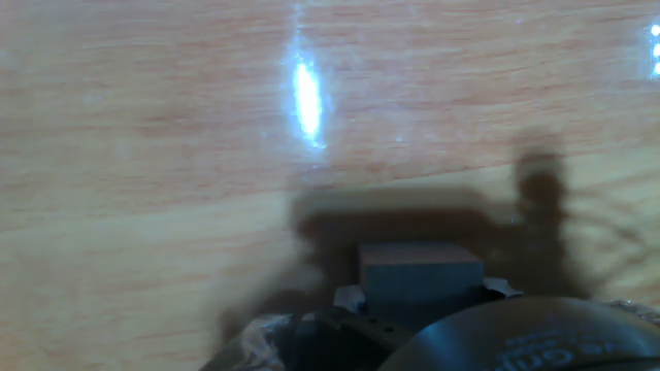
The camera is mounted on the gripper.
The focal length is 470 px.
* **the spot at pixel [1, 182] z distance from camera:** 18.0 centimeters
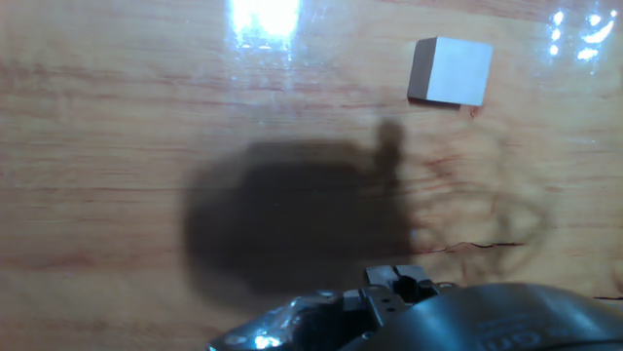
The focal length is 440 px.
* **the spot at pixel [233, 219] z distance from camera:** 42.0 centimeters
